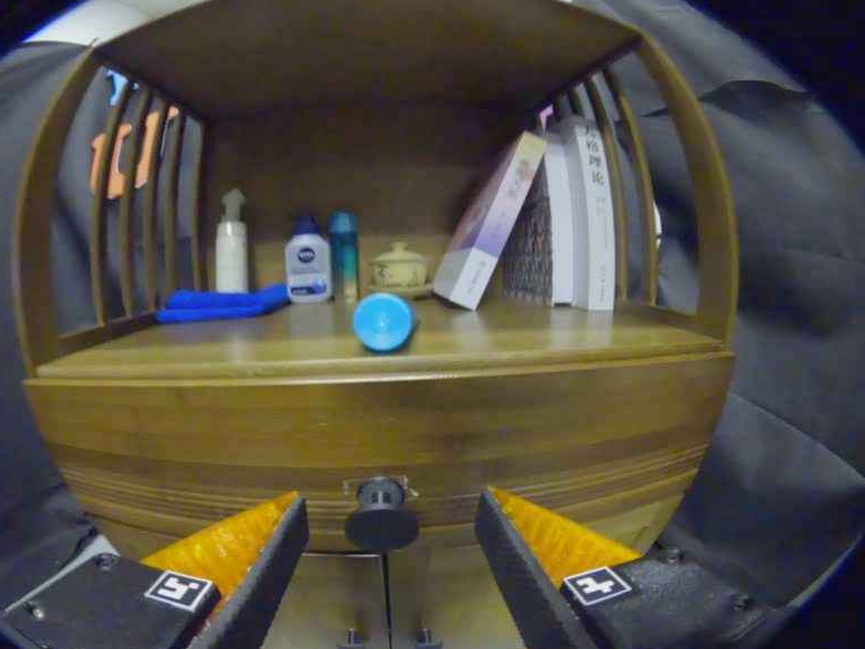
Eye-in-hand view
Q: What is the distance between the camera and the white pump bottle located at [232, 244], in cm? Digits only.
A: 43.5
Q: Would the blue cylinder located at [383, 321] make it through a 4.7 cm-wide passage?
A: Yes
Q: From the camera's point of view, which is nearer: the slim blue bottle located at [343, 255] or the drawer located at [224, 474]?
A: drawer
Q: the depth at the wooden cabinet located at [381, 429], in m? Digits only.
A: 0.182
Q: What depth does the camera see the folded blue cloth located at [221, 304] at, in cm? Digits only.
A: 36.1
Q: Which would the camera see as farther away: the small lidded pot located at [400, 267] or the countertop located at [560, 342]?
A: small lidded pot
